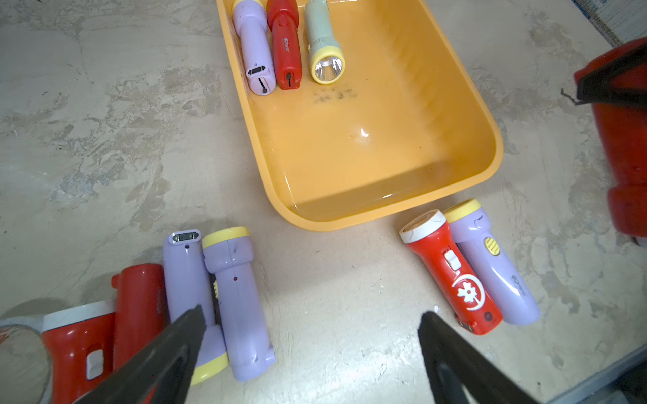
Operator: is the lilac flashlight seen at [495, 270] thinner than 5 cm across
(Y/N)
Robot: Y.
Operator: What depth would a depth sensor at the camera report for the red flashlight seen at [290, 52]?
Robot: 28.6 cm.
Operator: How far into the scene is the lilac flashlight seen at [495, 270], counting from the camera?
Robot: 22.7 cm.
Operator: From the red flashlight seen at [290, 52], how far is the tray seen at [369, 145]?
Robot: 14.8 cm.
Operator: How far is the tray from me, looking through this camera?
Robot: 29.6 cm.
